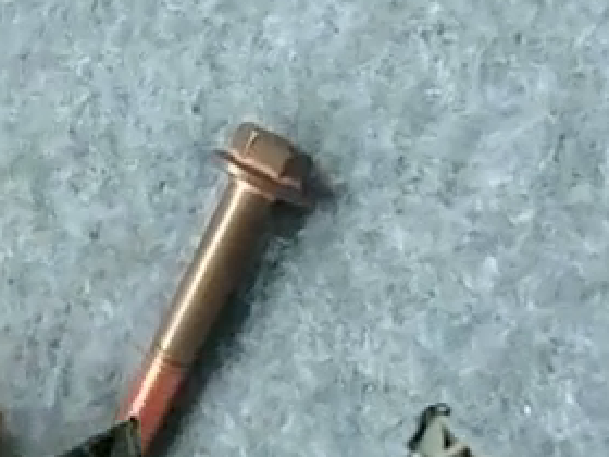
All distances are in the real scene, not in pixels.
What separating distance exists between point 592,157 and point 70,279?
0.10m

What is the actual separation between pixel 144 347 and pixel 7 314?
1.30 inches

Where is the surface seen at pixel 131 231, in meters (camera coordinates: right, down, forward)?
(-0.036, 0.001, 0.201)

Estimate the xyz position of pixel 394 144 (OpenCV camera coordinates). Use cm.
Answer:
(1.7, -1.6, 18.9)

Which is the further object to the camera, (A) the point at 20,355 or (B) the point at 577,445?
(A) the point at 20,355

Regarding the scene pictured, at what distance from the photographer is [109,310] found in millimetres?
200

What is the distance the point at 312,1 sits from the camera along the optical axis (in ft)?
0.64

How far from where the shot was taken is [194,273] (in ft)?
0.61

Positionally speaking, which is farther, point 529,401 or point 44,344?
point 44,344

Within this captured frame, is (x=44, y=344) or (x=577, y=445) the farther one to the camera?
(x=44, y=344)

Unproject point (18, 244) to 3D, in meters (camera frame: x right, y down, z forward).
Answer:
(-0.062, 0.003, 0.207)

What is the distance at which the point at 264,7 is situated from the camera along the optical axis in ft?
0.65

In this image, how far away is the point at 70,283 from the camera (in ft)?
0.67

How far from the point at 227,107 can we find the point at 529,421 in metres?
0.08

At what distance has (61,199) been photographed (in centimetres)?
20.5

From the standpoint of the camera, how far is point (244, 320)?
0.633 feet

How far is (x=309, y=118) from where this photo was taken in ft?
0.64

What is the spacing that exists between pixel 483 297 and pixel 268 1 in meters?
0.07

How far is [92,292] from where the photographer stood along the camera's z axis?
202 millimetres
